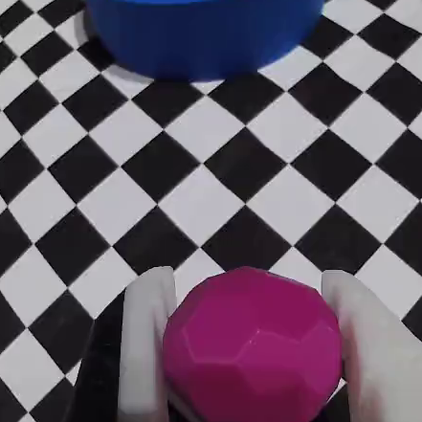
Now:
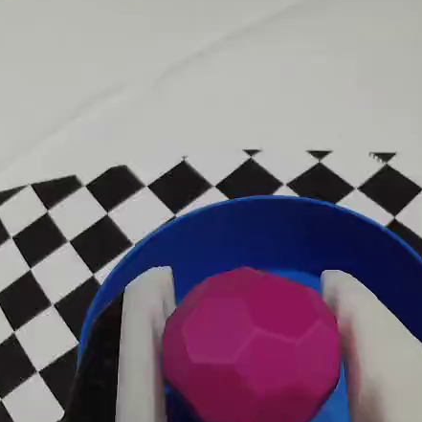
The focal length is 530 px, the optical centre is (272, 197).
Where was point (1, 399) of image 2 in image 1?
[3, 40]
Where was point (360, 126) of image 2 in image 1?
out of view
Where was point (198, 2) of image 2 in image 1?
out of view
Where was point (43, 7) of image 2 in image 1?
out of view
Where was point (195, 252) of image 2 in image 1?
out of view
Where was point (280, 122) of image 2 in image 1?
out of view
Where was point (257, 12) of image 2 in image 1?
out of view
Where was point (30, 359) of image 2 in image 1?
[30, 9]
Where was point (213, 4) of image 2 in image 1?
out of view
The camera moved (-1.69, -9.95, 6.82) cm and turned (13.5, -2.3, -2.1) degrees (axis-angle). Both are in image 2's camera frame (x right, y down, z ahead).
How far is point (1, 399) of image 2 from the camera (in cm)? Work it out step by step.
Same point in image 1: (3, 40)
Lens distortion: too large to triangulate
Depth by eye: about 15.1 cm
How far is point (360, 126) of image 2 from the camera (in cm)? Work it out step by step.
Same point in image 1: out of view, so can't triangulate
Depth by eye: about 22.7 cm
